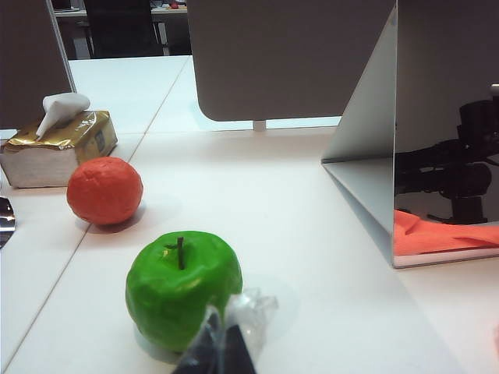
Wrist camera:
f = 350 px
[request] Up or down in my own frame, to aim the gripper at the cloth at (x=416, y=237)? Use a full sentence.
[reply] For pointing at the cloth at (x=416, y=237), the required vertical shift in the gripper's own frame is down.
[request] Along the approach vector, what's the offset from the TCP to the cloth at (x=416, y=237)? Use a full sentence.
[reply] Depth-wise, along the approach, the cloth lies in front of the fingers by 18.6 centimeters.
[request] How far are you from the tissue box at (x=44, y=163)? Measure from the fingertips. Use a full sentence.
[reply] Distance from the claw tips to the tissue box is estimated at 43.9 centimeters.
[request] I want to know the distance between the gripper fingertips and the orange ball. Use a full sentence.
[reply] The gap from the gripper tips to the orange ball is around 29.1 centimeters.
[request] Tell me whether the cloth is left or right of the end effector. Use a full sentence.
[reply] Aligning the TCP with the cloth requires a shift to the right.
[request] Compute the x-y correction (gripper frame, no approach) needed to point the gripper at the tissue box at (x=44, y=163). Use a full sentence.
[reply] The alignment correction needed for the tissue box at (x=44, y=163) in the gripper frame is 25.9 centimeters to the left and 10.9 centimeters down.
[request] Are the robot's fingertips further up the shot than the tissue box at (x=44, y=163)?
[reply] No.
